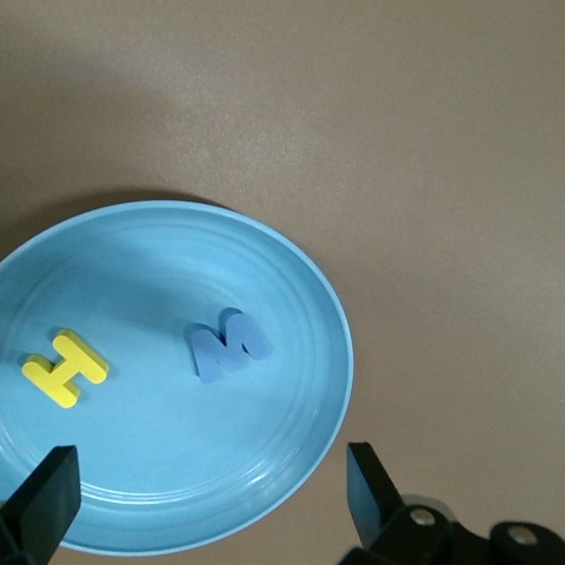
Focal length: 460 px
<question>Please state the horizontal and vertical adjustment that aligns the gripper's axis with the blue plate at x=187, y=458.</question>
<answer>left by 2.0 centimeters, down by 5.0 centimeters</answer>
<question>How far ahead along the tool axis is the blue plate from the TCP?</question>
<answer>around 9.0 centimeters</answer>
